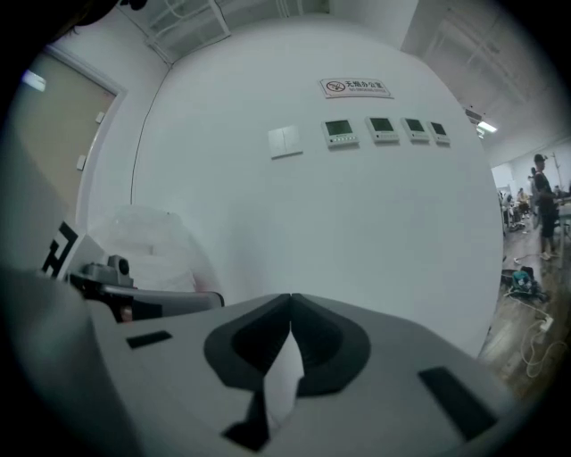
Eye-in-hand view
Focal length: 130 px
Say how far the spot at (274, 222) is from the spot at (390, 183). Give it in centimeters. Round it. roughly 32 cm
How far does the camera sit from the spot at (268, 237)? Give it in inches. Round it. roughly 13 in
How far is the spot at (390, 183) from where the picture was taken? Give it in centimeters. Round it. roughly 29 cm
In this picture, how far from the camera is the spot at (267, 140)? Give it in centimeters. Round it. roughly 35 cm
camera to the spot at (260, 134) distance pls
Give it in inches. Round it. roughly 14 in
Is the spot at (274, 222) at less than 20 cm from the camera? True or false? false
